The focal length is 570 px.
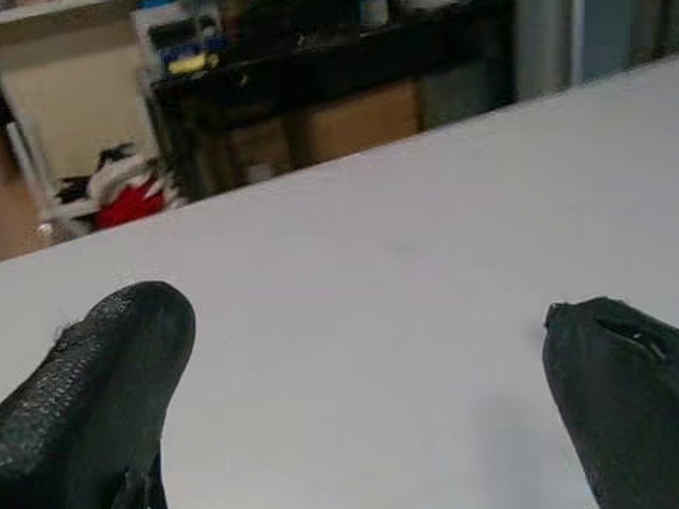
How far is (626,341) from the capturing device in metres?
0.079

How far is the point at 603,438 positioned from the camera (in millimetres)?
83

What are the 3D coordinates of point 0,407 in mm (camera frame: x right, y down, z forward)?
(-38, 17, 62)

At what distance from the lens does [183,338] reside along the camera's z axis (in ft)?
0.313

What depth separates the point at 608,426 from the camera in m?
0.082

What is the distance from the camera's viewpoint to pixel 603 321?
0.087 metres

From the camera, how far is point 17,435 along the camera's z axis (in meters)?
0.058

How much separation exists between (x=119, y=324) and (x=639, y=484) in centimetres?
7.3

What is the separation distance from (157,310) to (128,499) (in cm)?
2.7

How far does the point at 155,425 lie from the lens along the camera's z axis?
0.083m

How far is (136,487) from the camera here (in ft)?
0.246

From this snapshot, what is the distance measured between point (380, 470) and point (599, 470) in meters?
0.195

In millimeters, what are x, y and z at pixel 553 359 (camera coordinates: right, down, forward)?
(38, 19, 101)

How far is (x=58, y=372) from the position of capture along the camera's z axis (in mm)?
66

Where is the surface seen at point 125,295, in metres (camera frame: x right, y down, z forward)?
(-0.032, 0.006, 0.085)
